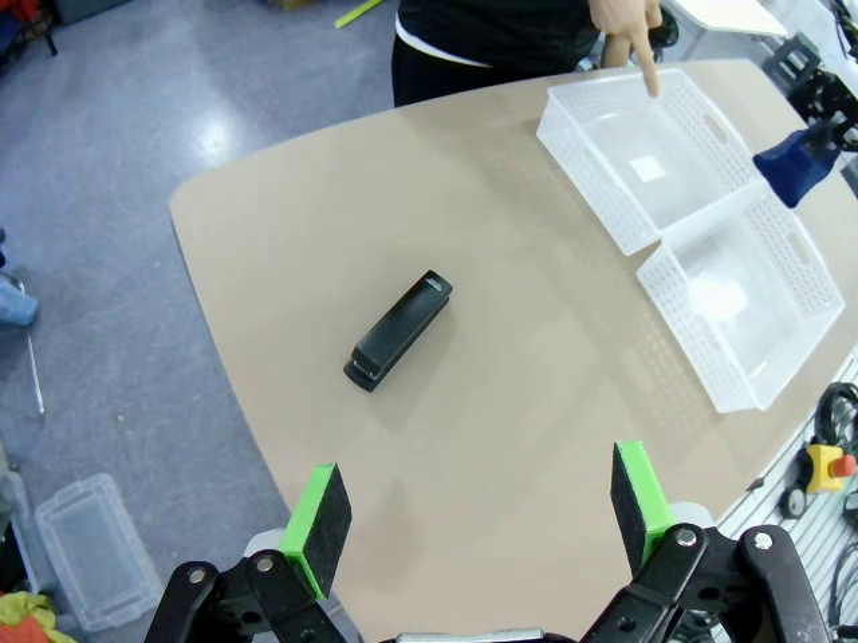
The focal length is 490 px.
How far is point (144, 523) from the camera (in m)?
1.092
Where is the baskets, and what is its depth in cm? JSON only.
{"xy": [579, 145], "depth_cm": 50.3}
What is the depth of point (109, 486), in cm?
110.3
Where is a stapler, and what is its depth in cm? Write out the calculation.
Pixel: (400, 330)
Edge pixels: (352, 381), (440, 278)
Size in the image = √((440 − 352)² + (381 − 278)²) = 135 px
Actual size ≈ 11.9 cm
Depth = focal length × actual size / size in the image = 490 × 11.9 / 135 = 43.2 cm
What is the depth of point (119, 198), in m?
1.418
